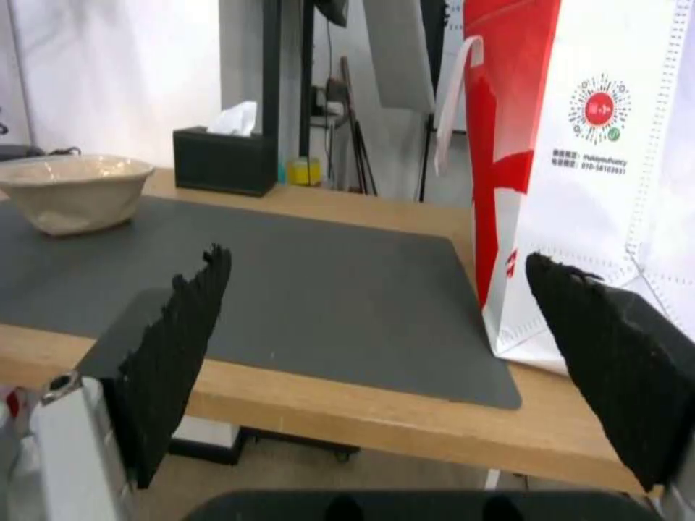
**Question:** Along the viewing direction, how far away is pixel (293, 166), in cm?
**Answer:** approx. 113 cm

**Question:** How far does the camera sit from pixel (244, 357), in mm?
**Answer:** approx. 338 mm

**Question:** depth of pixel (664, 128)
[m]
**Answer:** approx. 0.29 m

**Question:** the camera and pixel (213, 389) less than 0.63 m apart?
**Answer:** yes

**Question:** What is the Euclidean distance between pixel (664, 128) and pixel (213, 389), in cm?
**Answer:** approx. 42 cm

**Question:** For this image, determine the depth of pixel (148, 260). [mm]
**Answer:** approx. 474 mm

